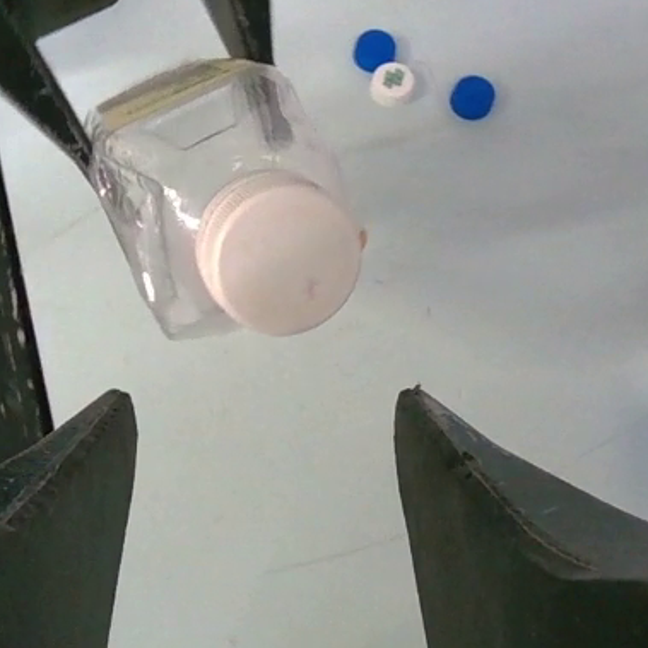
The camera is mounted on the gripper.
Can you tell me which is farther away, the blue cap at pixel column 373, row 52 or the white cap at pixel column 277, row 240?
Between the blue cap at pixel column 373, row 52 and the white cap at pixel column 277, row 240, the more distant from the lens is the blue cap.
Exceeds 2 centimetres in width: the white cap at pixel column 277, row 240? Reply YES or NO.
YES.
